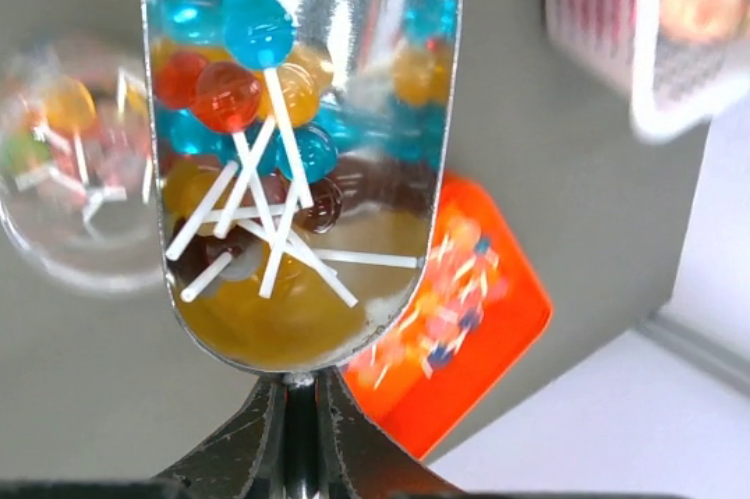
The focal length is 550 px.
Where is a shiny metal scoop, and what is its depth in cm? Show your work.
Location: (377, 42)
Edges: (161, 169), (439, 169)
Size in the image = 439 - 161 = 278 px
Actual size ≈ 5.7 cm
Distance from the camera = focal length · actual size / size in the image = 550 · 5.7 / 278 = 11.3 cm
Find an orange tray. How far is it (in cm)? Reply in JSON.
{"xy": [417, 384], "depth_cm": 49.0}
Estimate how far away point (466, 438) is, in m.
0.599
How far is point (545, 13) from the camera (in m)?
0.360
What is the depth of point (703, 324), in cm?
63.8
